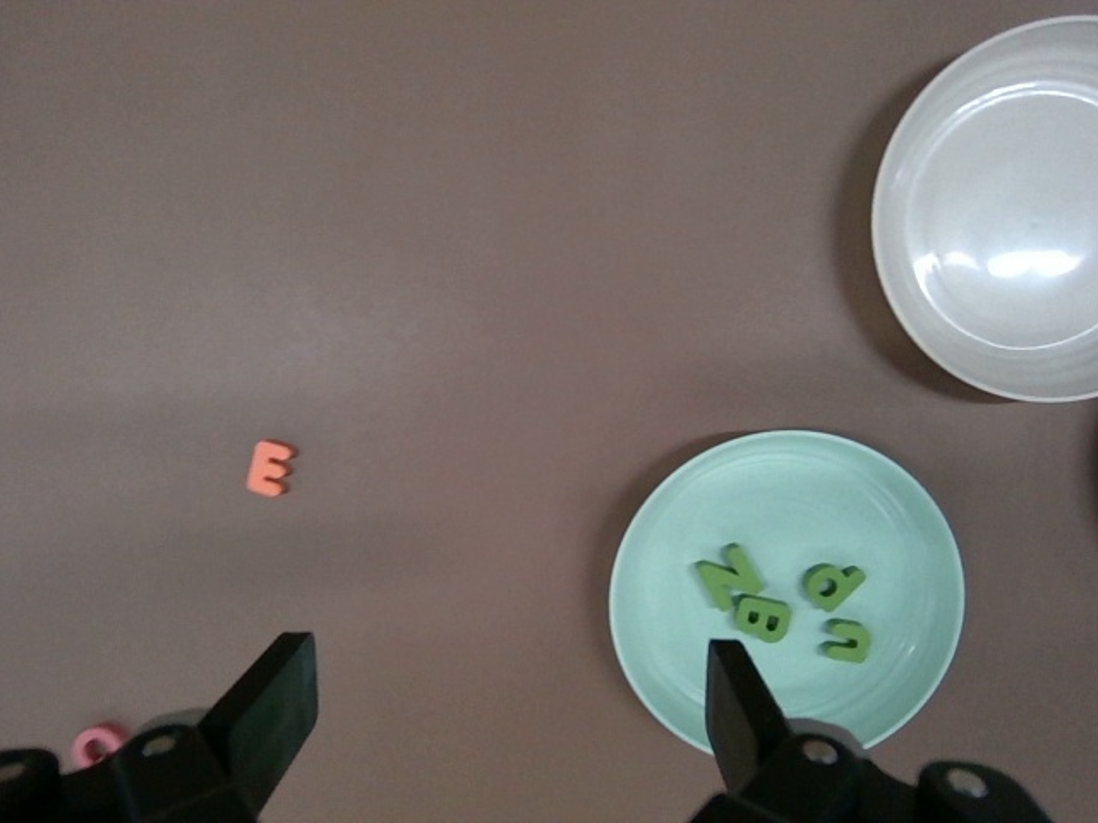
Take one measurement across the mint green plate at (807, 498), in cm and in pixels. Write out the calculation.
True size: about 19.8 cm
Edge pixels: (609, 594), (962, 583)
Size in pixels = sqrt((962 - 609)^2 + (594 - 583)^2) = 353 px
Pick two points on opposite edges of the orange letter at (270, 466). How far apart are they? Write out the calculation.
True size: about 3.4 cm
Edge pixels: (264, 495), (277, 442)
Size in pixels = sqrt((277 - 264)^2 + (495 - 442)^2) = 55 px
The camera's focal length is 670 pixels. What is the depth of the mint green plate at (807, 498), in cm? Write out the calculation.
Depth = focal length * true size / size in pixels = 670 * 19.8 / 353 = 37.6 cm
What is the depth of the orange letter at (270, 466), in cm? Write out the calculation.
Depth = focal length * true size / size in pixels = 670 * 3.4 / 55 = 41.4 cm
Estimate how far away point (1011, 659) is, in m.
0.398
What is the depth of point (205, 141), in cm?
38.9
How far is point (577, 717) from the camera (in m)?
0.414
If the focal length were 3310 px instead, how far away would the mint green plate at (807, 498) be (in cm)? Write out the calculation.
Depth = focal length * true size / size in pixels = 3310 * 19.8 / 353 = 185.7 cm
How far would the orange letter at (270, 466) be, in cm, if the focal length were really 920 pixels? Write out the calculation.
Depth = focal length * true size / size in pixels = 920 * 3.4 / 55 = 56.9 cm
